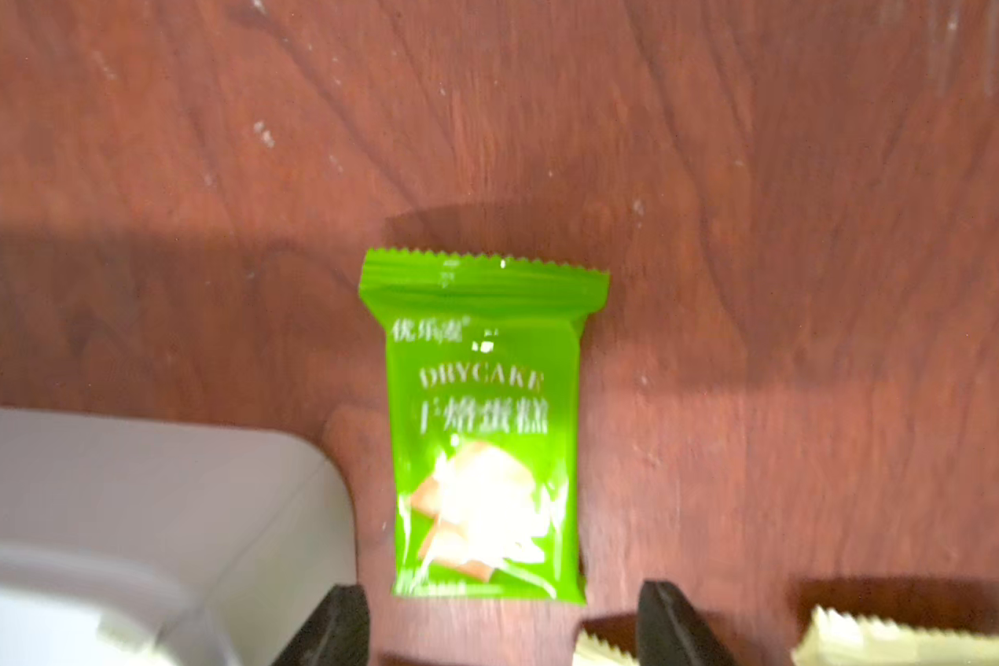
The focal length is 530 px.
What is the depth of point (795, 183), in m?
0.115
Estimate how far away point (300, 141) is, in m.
0.125
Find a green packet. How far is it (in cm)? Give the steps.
Position in the image: (483, 424)
Opposite edges: (460, 597), (486, 256)
Apparent size = sqrt((486 - 460)**2 + (597 - 256)**2) = 342 px
Physical size ~ 7.6 cm
Depth = focal length * physical size / apparent size = 530 * 7.6 / 342 = 11.8 cm
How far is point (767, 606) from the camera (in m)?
0.134
